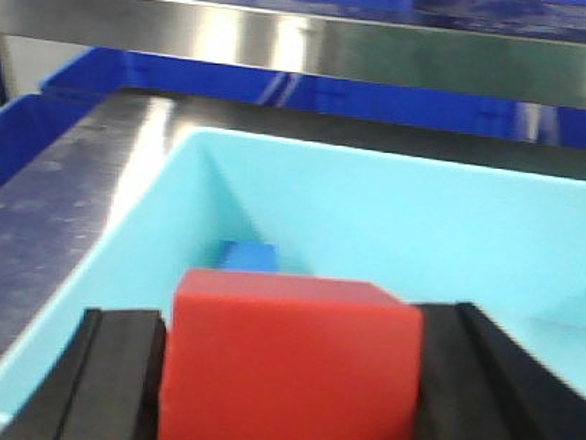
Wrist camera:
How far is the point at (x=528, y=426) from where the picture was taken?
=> I'd say 8.0cm.
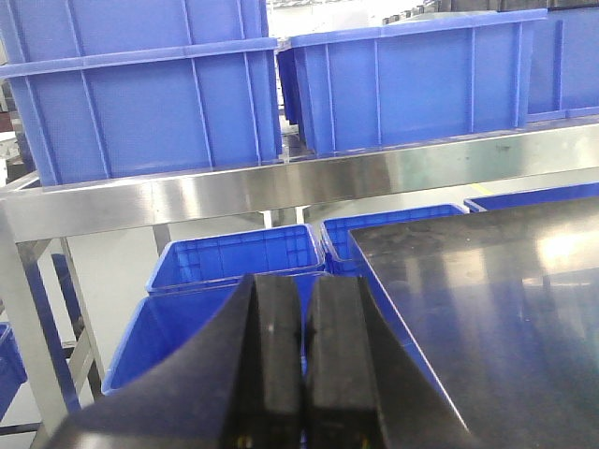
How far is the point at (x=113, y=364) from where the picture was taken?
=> I'd say 78.1cm.
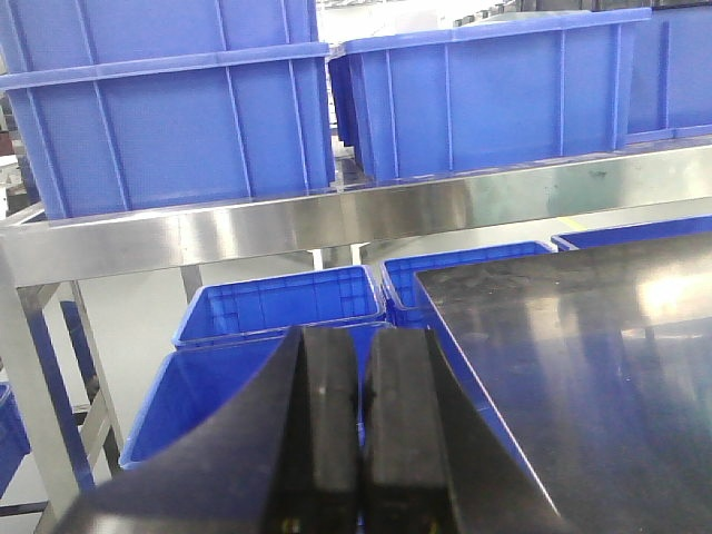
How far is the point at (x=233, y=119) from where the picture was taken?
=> I'd say 59.6cm.
